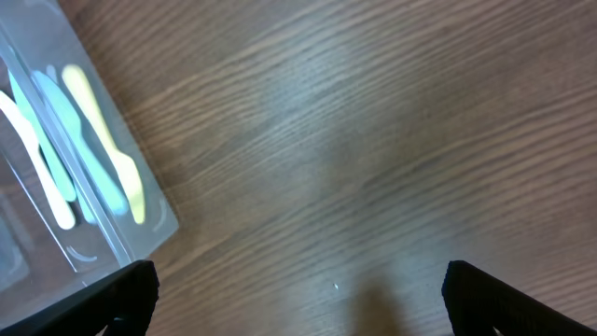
Query: how far left or right do the fingers have to go to be in line with the yellow knife at (73, 75)
A) left by 226 mm B) right by 226 mm
Result: A
Query: Quick one: lateral offset from the jaws to the white plastic utensil at (59, 205)?
A) left by 271 mm B) right by 271 mm
Result: A
Query: Relative to the claw's center line in the wrist camera, how far up or down is the yellow knife at (73, 75)?
A) down by 30 mm B) up by 30 mm
Result: B
